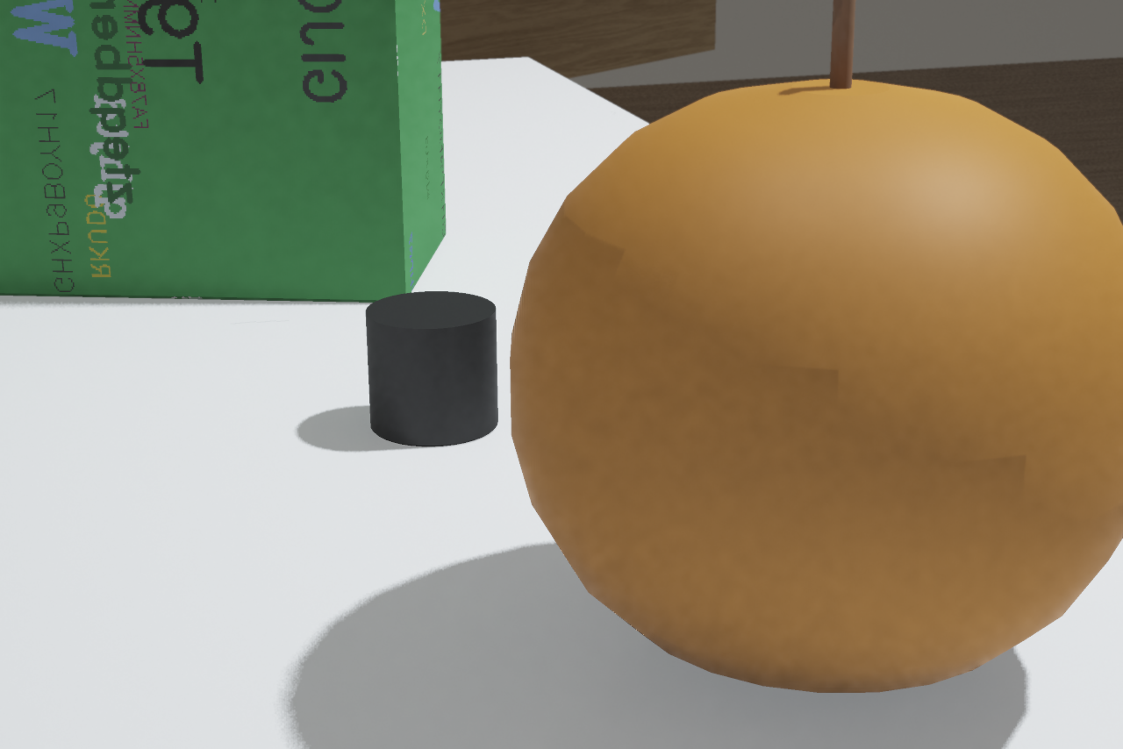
depth at the spot at (893, 190): 18.0 cm.
camera range to the spot at (453, 105): 58.7 cm.
viewer distance to the cap @ (432, 367): 28.5 cm.
more distant: the spot at (426, 393) or the spot at (506, 247): The spot at (506, 247).
real distance the cap @ (432, 367) to the spot at (426, 393): 0.5 cm.
